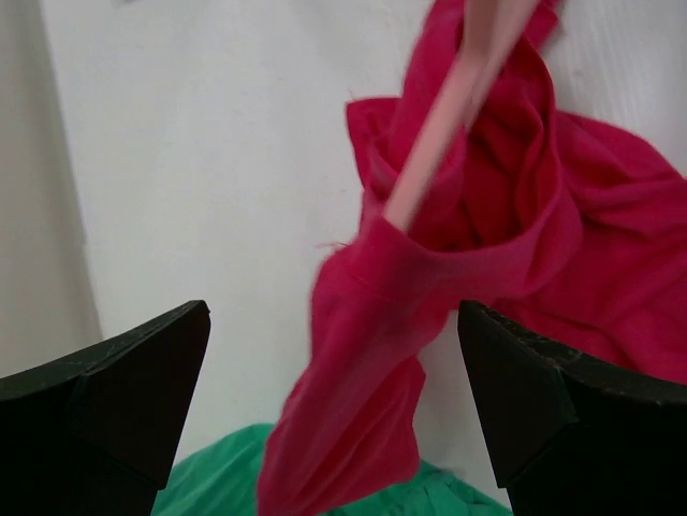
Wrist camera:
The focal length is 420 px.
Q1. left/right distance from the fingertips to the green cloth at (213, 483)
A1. left 4.6 in

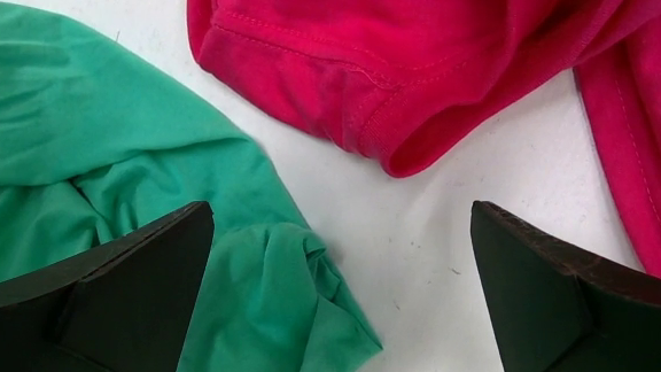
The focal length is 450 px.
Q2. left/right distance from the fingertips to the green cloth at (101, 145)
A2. left 5.3 in

